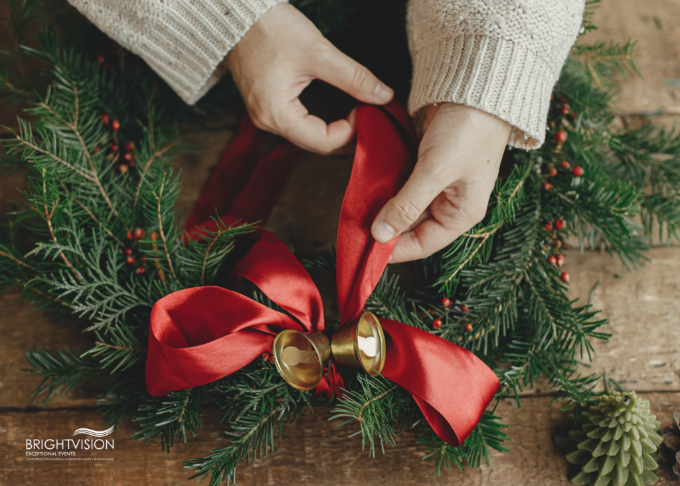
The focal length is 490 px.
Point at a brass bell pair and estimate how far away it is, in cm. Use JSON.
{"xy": [319, 351], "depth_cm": 35.0}
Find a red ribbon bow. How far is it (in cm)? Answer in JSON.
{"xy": [252, 325], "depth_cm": 35.3}
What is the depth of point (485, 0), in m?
0.346
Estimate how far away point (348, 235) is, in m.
0.368
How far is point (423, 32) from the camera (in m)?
0.390
